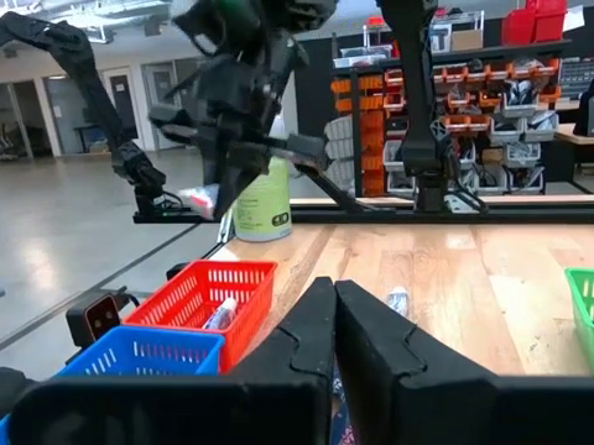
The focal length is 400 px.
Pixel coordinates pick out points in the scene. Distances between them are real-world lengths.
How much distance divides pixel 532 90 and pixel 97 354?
229.4 cm

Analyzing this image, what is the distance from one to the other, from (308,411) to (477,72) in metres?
2.382

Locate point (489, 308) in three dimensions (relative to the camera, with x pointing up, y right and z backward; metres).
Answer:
(-0.096, 0.214, -0.447)

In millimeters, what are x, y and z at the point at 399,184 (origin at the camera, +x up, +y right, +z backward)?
(230, 623, -2463)

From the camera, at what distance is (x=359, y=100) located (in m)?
2.413

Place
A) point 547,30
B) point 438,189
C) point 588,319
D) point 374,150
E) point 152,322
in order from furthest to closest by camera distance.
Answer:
point 374,150
point 547,30
point 438,189
point 152,322
point 588,319

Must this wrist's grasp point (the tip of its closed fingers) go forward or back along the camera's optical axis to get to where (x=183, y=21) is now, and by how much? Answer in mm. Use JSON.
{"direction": "forward", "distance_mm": 241}

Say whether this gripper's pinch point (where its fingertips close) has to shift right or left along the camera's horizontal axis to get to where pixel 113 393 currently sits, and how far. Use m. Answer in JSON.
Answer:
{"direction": "left", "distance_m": 0.024}

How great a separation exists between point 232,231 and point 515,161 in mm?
1984

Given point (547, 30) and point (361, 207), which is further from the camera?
point (547, 30)

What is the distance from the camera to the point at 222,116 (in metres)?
0.356

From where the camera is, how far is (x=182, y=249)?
2897 millimetres

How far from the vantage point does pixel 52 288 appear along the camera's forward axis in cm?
237.0

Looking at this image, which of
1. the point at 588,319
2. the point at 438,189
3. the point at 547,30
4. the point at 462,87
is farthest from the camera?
the point at 462,87

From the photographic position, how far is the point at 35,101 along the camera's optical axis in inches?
180.91

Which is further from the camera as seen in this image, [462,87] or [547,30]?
[462,87]

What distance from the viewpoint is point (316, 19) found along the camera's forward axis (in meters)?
0.426

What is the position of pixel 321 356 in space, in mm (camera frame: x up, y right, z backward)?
(-21, 4, -63)

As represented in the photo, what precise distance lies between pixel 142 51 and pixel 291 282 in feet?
16.005

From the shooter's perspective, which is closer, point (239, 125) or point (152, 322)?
point (239, 125)

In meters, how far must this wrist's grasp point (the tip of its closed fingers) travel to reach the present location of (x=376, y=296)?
0.401

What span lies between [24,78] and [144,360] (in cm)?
544.7

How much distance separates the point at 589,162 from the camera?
11.185 ft

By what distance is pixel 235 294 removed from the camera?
1.583 ft

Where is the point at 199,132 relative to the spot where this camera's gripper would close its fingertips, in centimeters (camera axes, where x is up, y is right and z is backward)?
(10.2, -9.9, -26.0)

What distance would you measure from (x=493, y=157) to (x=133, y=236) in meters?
2.625

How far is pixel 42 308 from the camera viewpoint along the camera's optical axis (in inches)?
84.25
